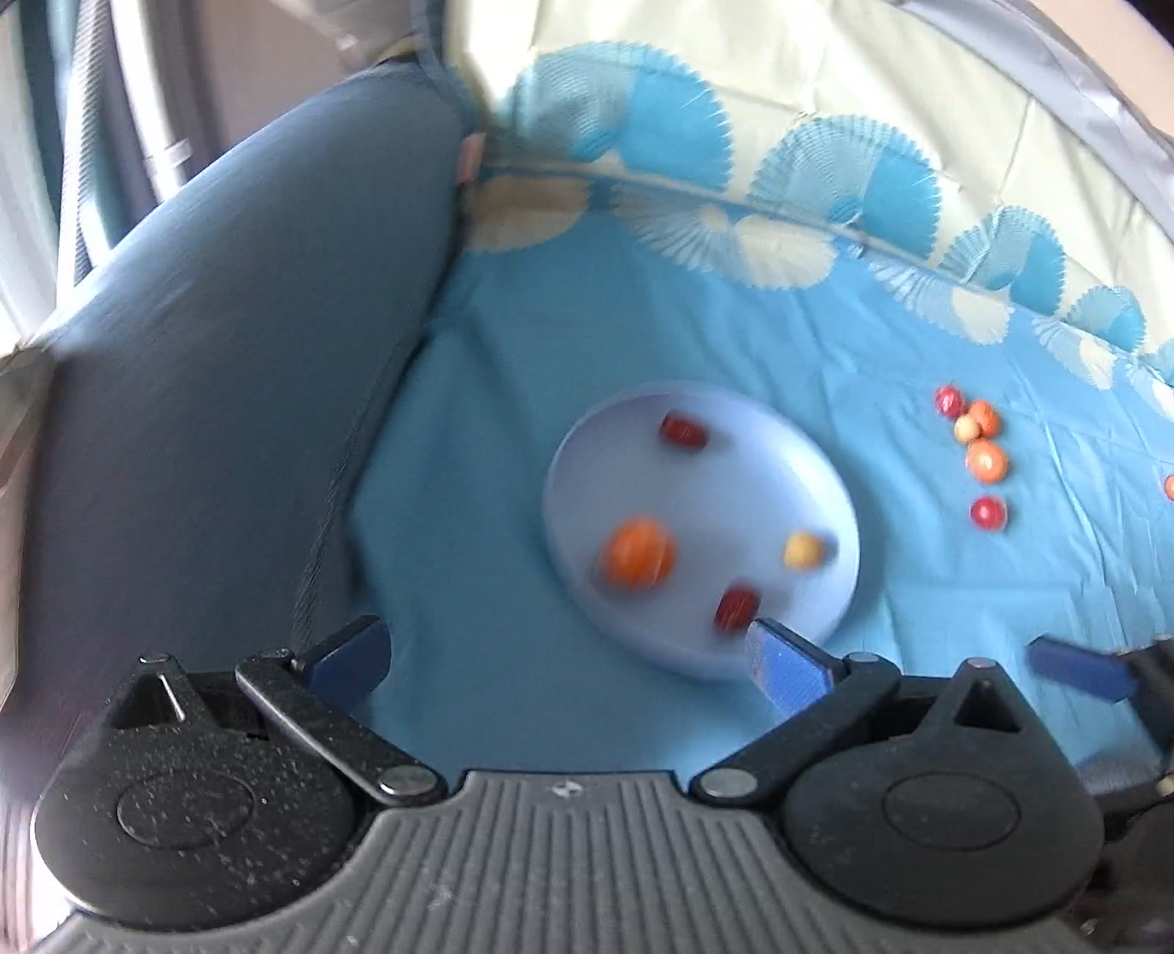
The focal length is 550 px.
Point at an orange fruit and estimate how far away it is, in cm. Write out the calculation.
Pixel: (637, 555)
Endpoints: (626, 590), (650, 519)
Apparent size = sqrt((650 - 626)^2 + (590 - 519)^2) = 75 px
Physical size ≈ 4.1 cm
Depth = focal length * physical size / apparent size = 550 * 4.1 / 75 = 30.1 cm
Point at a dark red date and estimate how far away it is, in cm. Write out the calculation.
Pixel: (736, 610)
Endpoints: (727, 634), (747, 587)
Apparent size = sqrt((747 - 727)^2 + (634 - 587)^2) = 51 px
Physical size ≈ 2.9 cm
Depth = focal length * physical size / apparent size = 550 * 2.9 / 51 = 31.3 cm
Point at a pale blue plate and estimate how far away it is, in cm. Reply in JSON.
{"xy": [808, 470], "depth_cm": 35.3}
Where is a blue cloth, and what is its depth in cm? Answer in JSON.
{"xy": [514, 441], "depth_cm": 36.0}
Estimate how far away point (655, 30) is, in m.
0.416
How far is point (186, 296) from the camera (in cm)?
19.6
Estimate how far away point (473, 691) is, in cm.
25.9
